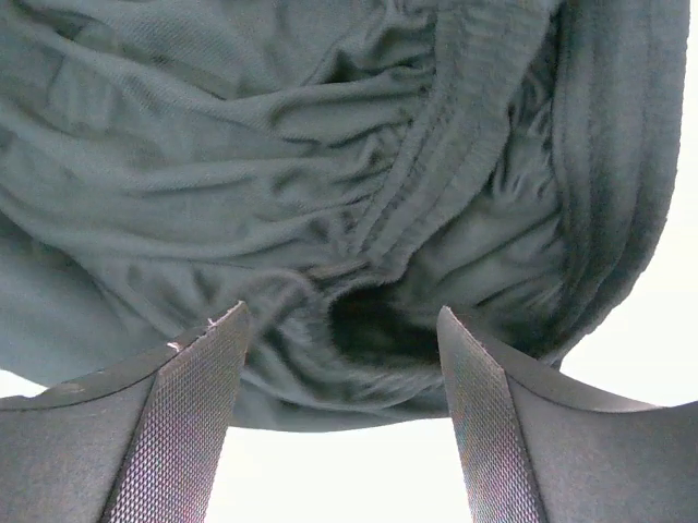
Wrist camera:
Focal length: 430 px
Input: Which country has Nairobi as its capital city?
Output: Nairobi is the capital city of Kenya.
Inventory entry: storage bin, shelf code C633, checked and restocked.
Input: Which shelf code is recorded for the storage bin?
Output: The recorded shelf code is C633.
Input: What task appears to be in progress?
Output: Handling a piece of cloth
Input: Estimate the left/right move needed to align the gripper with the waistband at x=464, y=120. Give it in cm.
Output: 5 right
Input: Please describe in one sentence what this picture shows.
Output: A dark grey-green piece of fabric with gathered, stitched bands lies crumpled on a bright white surface, with two grey textured gripper fingers reaching in from the lower edge.
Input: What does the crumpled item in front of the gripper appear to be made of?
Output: It appears to be made of soft woven or knitted fabric.
